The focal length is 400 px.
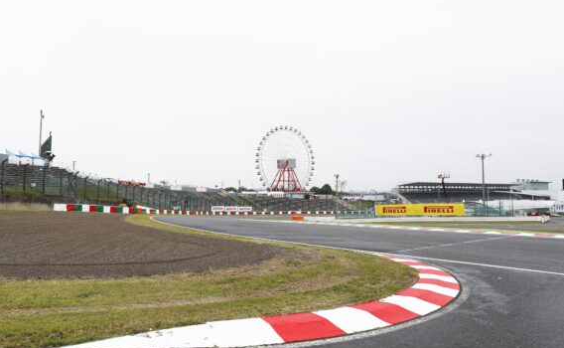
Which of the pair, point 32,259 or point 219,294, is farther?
point 32,259

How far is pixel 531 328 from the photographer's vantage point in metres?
4.16

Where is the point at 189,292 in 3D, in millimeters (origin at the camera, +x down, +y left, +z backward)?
(1617, 1265, -5436)

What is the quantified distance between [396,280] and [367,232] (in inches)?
498

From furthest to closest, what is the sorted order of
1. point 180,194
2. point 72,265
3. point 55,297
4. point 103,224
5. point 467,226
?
point 180,194
point 467,226
point 103,224
point 72,265
point 55,297

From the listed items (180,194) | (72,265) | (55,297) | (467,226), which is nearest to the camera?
(55,297)

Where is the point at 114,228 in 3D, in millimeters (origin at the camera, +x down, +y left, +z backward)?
(2020, 6239, -14823)

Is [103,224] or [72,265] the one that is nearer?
[72,265]

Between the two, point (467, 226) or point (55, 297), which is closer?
point (55, 297)

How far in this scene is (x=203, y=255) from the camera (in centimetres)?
882

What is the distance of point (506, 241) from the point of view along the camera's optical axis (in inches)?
547

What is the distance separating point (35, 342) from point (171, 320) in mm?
1207

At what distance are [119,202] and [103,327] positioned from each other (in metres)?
43.1

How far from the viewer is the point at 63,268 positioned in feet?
22.2

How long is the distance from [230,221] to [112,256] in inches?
838

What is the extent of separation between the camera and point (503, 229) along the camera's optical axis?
20575 millimetres

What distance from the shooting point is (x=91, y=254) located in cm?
843

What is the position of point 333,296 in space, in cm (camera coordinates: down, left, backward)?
(165, -69, -540)

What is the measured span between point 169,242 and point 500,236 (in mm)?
13050

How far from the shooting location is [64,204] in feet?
103

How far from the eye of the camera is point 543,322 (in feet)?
14.3

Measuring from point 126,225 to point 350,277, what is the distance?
1274cm

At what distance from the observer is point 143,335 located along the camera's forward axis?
373 cm
